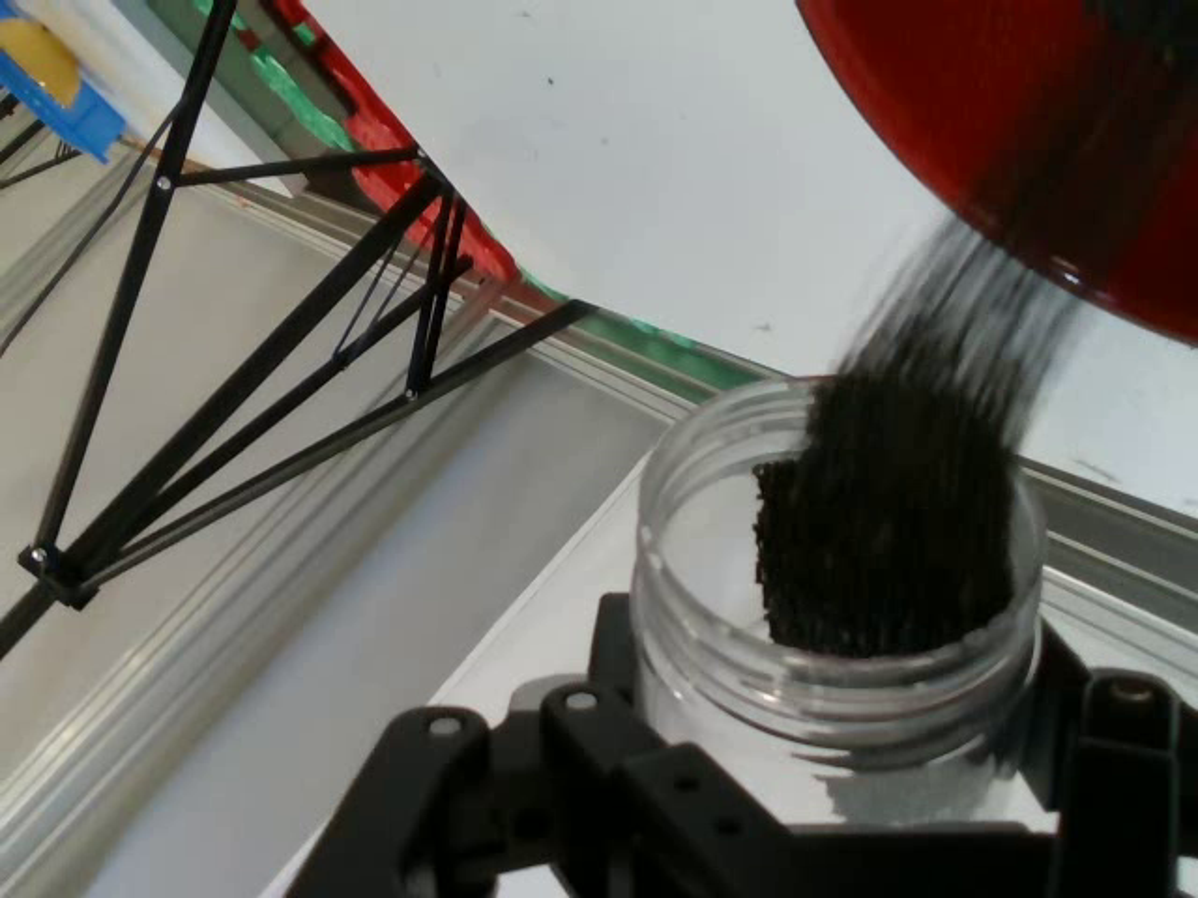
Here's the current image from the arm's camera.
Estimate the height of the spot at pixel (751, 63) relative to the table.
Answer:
0.000 m
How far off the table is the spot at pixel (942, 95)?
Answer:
0.048 m
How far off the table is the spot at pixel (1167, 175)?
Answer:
0.034 m
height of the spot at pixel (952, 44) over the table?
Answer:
0.040 m
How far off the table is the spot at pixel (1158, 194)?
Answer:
0.038 m
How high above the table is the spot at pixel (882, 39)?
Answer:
0.050 m
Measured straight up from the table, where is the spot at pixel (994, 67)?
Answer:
0.037 m
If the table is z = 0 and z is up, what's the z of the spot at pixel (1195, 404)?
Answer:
0.000 m
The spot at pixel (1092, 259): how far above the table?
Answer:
0.056 m
